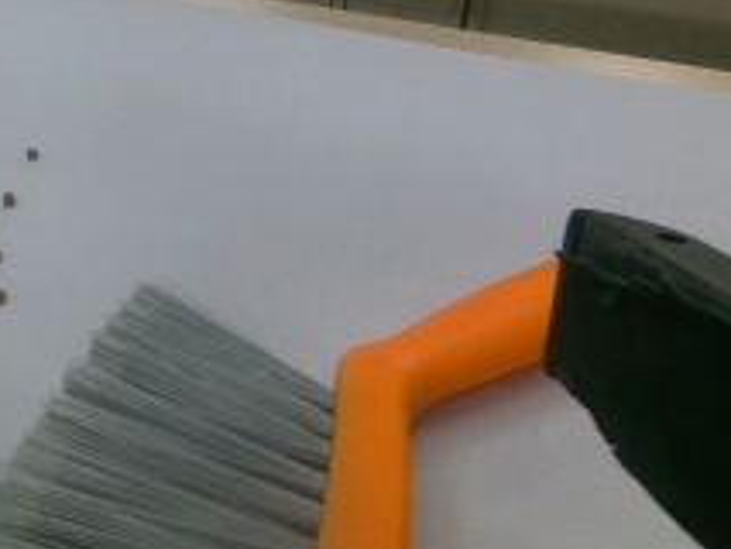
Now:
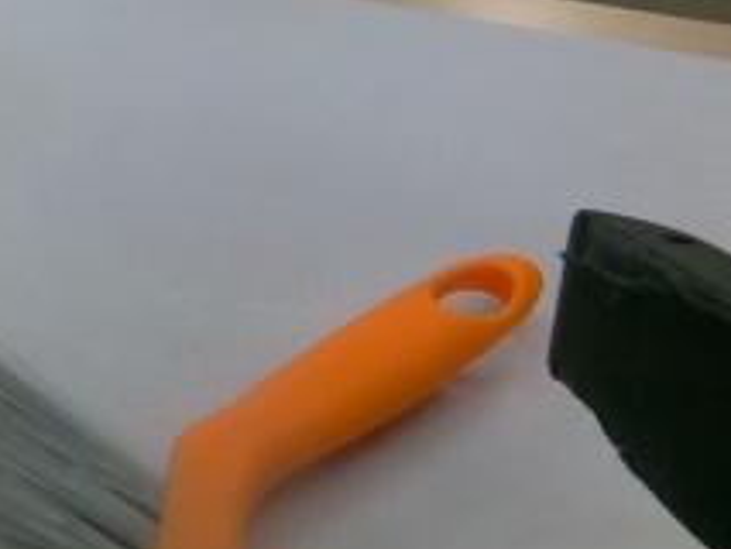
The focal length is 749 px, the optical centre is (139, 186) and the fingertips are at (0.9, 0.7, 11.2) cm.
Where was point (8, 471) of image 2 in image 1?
[197, 368]
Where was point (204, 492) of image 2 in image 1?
[372, 395]
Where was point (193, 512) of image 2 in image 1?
[364, 410]
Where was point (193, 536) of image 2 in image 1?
[367, 430]
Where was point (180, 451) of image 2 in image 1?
[347, 366]
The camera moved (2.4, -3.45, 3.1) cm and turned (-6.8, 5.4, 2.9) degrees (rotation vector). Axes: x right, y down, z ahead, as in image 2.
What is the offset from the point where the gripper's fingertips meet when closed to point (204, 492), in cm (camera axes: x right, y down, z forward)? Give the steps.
Same point in image 1: (372, 395)
Lens distortion: small
Corrected for the turn = (372, 395) rotated by (6.8, -5.4, -2.9) degrees = (299, 288)
Parallax in y = 288 - 492 = -204 px
Pixels from centre = 288 - 186 = 102 px
Depth = (focal length × move down - pixels from centre × move ahead) / parallax = (749 × (-3.45) - 102 × 3.1) / (-204) = (-2584.05 - 316.2) / (-204) = -2900.25 / (-204) = 14.2 cm
Right of the camera = (x - centre x) × depth / focal length = (204 - 139) × 14.2 / 749 = 1.2 cm
Down from the camera = (y - centre y) × depth / focal length = (492 - 186) × 14.2 / 749 = 5.8 cm
Offset = (right, down, depth) - fingertips = (1.2, 5.8, 14.2) - (0.9, 0.7, 11.2) = (0.3, 5.1, 3.0) cm
Would the fingertips close on that exact spot? no
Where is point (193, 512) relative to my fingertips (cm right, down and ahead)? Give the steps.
Same point in image 1: (364, 410)
Lens distortion: small
Corrected for the turn = (364, 410) rotated by (6.8, -5.4, -2.9) degrees = (292, 303)
Parallax in y = 303 - 512 = -209 px
Pixels from centre = 303 - 186 = 117 px
Depth = (focal length × move down - pixels from centre × move ahead) / parallax = (749 × (-3.45) - 117 × 3.1) / (-209) = (-2584.05 - 362.7) / (-209) = -2946.75 / (-209) = 14.1 cm
Right of the camera = (x - centre x) × depth / focal length = (193 - 139) × 14.1 / 749 = 1.0 cm
Down from the camera = (y - centre y) × depth / focal length = (512 - 186) × 14.1 / 749 = 6.1 cm
Offset = (right, down, depth) - fingertips = (1.0, 6.1, 14.1) - (0.9, 0.7, 11.2) = (0.1, 5.4, 2.9) cm
Would the fingertips close on that exact spot? no
